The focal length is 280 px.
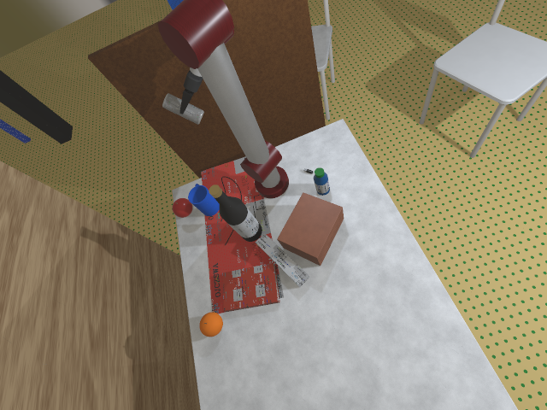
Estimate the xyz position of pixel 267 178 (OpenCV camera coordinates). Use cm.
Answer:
(-1.9, -8.8, 95.7)

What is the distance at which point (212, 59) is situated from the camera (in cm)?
55.4

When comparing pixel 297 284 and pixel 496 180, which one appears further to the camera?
pixel 496 180

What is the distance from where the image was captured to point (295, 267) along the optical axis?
854 millimetres

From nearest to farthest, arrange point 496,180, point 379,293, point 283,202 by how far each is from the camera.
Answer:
point 379,293 < point 283,202 < point 496,180

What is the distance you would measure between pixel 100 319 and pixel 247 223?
630 millimetres

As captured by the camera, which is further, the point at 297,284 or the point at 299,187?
the point at 299,187

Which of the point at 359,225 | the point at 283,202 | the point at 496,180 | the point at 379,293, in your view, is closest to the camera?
the point at 379,293

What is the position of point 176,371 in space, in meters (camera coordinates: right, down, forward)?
(-0.432, 0.743, 1.264)

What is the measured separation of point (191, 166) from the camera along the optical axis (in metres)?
1.53

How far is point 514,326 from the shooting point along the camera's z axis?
51.46 inches

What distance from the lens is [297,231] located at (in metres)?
0.85

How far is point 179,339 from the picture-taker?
1376 millimetres

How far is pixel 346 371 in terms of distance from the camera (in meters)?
0.74

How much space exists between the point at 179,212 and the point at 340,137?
65.8 centimetres

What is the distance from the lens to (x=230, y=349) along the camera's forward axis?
83.8 centimetres

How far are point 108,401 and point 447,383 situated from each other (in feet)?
3.20

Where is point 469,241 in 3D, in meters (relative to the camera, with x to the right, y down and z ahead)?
(1.043, 0.193, 1.511)

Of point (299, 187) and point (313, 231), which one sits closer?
point (313, 231)

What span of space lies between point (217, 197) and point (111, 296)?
674 mm

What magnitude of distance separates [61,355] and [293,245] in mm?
729

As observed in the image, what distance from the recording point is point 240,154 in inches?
61.21

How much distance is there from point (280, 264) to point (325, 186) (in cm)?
29.1
